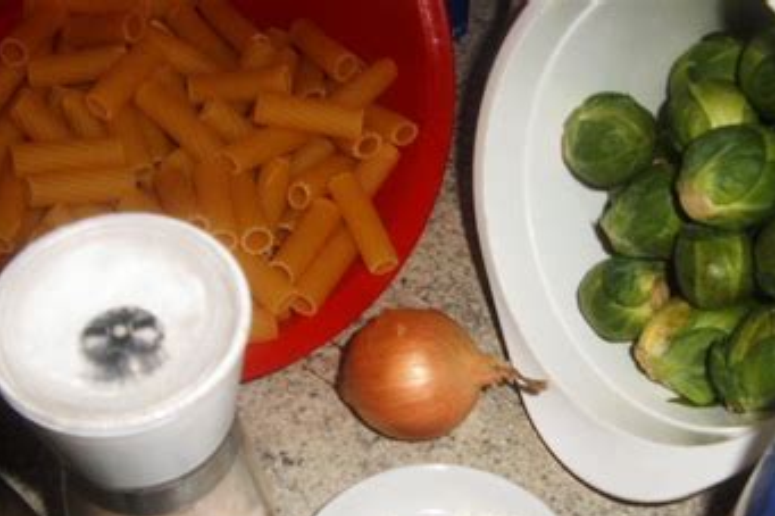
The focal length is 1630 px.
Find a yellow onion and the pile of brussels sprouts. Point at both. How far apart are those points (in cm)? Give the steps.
Yellow onion: at (419, 373), depth ≈ 54.3 cm
Pile of brussels sprouts: at (721, 221), depth ≈ 52.3 cm
Offset in the image plane ≈ 10.8 cm
Depth offset = 54.3 − 52.3 = 2.0 cm
Distance = √(offset in the image plane² + depth offset²) = √(10.8² + 2.0²) = 11.0 cm
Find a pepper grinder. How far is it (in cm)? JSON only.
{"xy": [142, 414], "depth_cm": 41.4}
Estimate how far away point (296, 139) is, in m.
0.603
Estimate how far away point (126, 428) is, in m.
0.413
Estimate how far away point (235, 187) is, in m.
0.586
